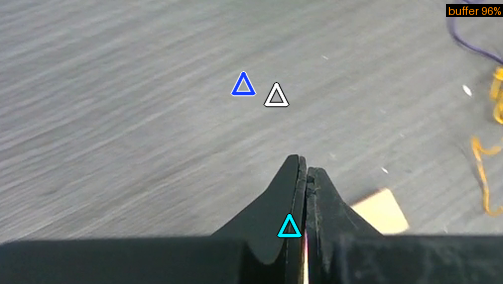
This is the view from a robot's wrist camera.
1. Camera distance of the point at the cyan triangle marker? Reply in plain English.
Approximately 9.0 cm.
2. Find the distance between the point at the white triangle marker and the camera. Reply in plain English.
Close to 25.5 cm.
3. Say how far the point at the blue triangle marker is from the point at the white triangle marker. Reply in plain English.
2.0 cm or so.
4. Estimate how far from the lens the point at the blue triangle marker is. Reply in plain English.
Depth: 25.6 cm.
